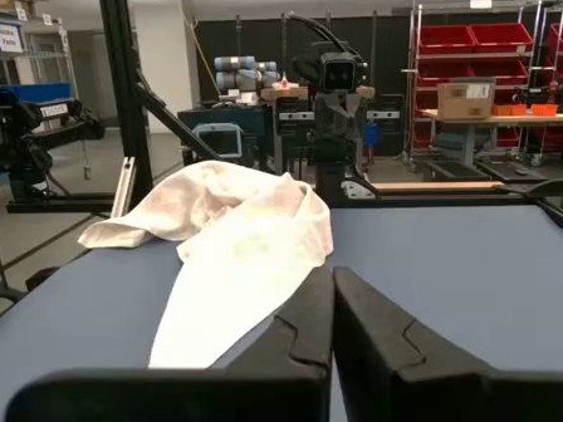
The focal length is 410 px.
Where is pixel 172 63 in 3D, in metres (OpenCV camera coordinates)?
(-1.157, -1.577, 4.414)

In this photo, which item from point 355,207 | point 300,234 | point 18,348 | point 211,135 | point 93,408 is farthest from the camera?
point 211,135

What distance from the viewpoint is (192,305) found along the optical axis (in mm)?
442

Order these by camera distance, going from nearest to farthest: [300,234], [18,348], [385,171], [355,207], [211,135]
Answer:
[18,348], [300,234], [355,207], [211,135], [385,171]

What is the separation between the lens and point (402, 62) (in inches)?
145.49

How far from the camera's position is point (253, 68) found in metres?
2.440

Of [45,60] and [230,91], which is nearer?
[230,91]

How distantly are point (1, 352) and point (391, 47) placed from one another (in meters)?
3.893

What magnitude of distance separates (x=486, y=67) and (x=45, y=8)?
433.3 centimetres

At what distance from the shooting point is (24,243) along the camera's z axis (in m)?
2.859

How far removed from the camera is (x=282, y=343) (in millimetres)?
65

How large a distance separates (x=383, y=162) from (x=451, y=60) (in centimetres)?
103.0

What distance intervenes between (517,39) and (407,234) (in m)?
3.616

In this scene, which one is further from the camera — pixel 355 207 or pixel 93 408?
pixel 355 207

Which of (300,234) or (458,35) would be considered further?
(458,35)

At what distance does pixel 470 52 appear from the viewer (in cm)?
338.6

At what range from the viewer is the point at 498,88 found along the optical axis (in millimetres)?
3302

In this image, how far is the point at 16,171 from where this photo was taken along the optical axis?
793 millimetres

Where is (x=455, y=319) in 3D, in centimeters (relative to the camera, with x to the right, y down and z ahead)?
(17.6, 11.0, 40.5)

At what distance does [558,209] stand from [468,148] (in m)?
2.355

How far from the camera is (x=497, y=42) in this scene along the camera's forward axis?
3.389m

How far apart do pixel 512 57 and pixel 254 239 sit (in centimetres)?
369.8

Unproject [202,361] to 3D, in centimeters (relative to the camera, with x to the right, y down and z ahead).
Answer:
(-6.9, 13.3, 36.5)
